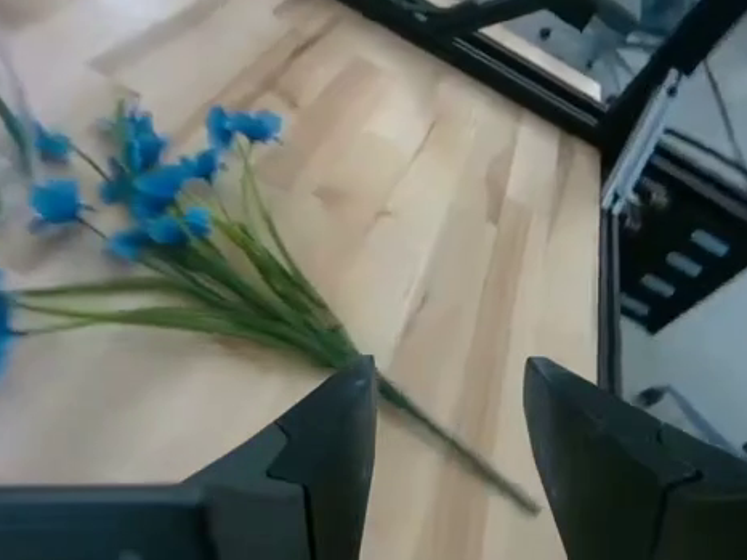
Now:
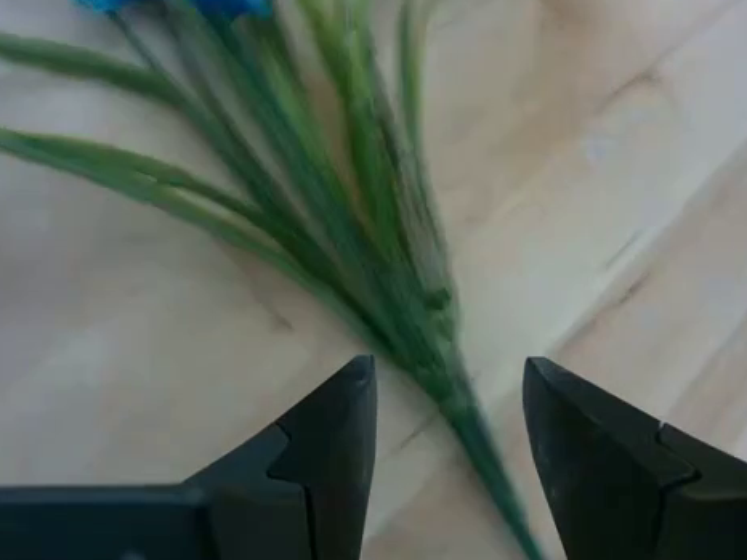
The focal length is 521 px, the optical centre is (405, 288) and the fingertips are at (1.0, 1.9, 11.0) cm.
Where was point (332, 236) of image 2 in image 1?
[273, 318]
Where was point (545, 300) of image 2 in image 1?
[384, 317]
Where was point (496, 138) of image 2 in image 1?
[327, 255]
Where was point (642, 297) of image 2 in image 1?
[428, 303]
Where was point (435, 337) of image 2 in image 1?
[340, 345]
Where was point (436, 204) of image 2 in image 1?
[313, 289]
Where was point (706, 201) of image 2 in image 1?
[436, 254]
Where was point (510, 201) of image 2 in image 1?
[346, 278]
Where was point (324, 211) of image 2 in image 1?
[264, 307]
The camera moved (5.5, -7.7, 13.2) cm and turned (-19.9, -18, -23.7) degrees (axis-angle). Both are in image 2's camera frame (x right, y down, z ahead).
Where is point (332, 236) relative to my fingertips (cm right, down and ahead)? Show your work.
Same point in image 1: (273, 318)
Lens distortion: small
Corrected for the turn = (273, 318) rotated by (19.9, 18, 23.7) degrees = (471, 114)
Disparity in x = 471 - 332 = 139 px
Pixels from centre = 471 - 405 = 66 px
Depth = (focal length * move right - pixels from centre * move ahead) / disparity = (521 * 5.5 - 66 * 13.2) / 139 = (2865.5 - 871.2) / 139 = 1994.3 / 139 = 14.3 cm
Right of the camera = (x - centre x) * depth / focal length = (332 - 405) * 14.3 / 521 = -2.0 cm
Down from the camera = (y - centre y) * depth / focal length = (236 - 288) * 14.3 / 521 = -1.4 cm
Offset = (right, down, depth) - fingertips = (-2.0, -1.4, 14.3) - (1.0, 1.9, 11.0) = (-3.0, -3.3, 3.3) cm
Would closing now pinch that exact spot? no
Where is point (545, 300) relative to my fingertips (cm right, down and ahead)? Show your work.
Same point in image 1: (384, 317)
Lens distortion: small
Corrected for the turn = (384, 317) rotated by (19.9, 18, 23.7) degrees = (580, 157)
Disparity in y = 157 - 300 = -143 px
Pixels from centre = 157 - 288 = -131 px
Depth = (focal length * move down - pixels from centre * move ahead) / disparity = (521 * (-7.7) - (-131) * 13.2) / (-143) = (-4011.7 - (-1729.2)) / (-143) = -2282.5 / (-143) = 16.0 cm
Right of the camera = (x - centre x) * depth / focal length = (545 - 405) * 16.0 / 521 = 4.3 cm
Down from the camera = (y - centre y) * depth / focal length = (300 - 288) * 16.0 / 521 = 0.4 cm
Offset = (right, down, depth) - fingertips = (4.3, 0.4, 16.0) - (1.0, 1.9, 11.0) = (3.3, -1.5, 5.0) cm
Would closing now pinch that exact spot? no
